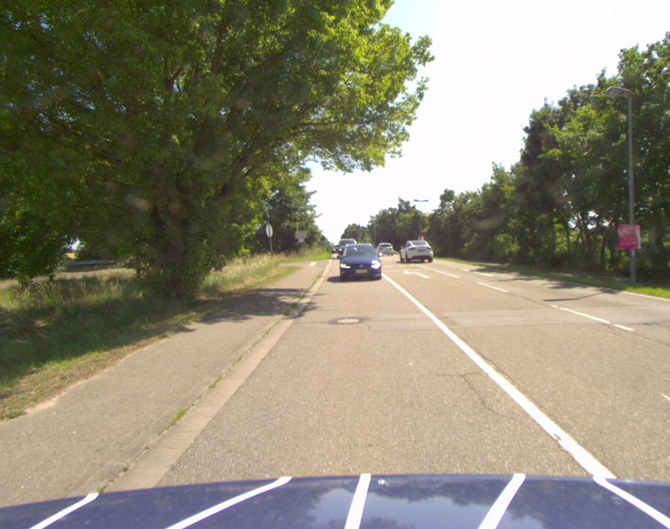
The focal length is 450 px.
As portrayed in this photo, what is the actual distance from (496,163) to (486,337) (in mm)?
37980

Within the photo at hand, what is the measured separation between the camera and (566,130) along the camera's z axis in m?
21.7

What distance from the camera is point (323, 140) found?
507 inches

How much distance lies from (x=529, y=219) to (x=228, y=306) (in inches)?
1076

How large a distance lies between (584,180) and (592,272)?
625 cm

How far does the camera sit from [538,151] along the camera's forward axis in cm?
2602

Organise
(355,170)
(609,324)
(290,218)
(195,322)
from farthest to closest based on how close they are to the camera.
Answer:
1. (290,218)
2. (355,170)
3. (195,322)
4. (609,324)

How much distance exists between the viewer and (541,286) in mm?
15400

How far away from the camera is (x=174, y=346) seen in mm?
7663

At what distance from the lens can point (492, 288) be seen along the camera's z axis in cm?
1508

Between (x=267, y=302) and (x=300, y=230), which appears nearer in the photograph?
(x=267, y=302)

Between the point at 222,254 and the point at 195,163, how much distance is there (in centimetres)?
774

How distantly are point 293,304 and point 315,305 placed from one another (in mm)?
606

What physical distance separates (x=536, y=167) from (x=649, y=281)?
9.25 m

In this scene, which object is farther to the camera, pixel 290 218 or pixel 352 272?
pixel 290 218

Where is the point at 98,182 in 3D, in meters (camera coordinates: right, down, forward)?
(-5.03, -1.78, 10.13)

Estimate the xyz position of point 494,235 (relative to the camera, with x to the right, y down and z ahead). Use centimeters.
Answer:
(1714, -314, 4699)

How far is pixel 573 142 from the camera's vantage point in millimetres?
19166

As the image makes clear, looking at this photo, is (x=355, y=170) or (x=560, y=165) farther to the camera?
(x=560, y=165)

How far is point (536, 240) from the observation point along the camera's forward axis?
34.4 meters

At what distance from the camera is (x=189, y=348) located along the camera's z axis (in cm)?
748

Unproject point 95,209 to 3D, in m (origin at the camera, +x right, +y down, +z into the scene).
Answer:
(-4.60, -1.08, 9.14)

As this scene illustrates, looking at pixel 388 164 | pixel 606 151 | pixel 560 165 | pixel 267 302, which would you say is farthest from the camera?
pixel 560 165
